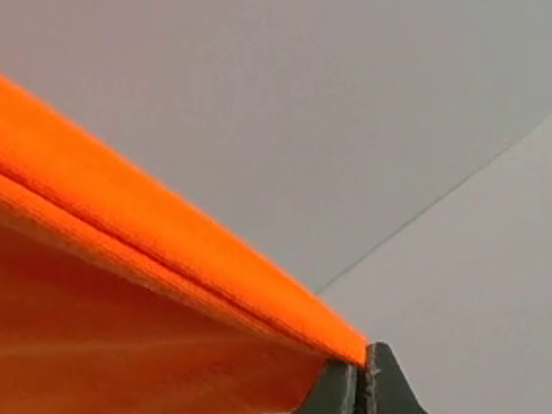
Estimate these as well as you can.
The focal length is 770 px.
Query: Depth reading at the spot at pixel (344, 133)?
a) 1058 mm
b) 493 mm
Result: b) 493 mm
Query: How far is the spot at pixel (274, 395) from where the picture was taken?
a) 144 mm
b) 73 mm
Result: a) 144 mm
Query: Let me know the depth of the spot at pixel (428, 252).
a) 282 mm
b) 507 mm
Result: b) 507 mm
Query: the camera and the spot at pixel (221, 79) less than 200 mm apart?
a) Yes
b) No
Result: b) No
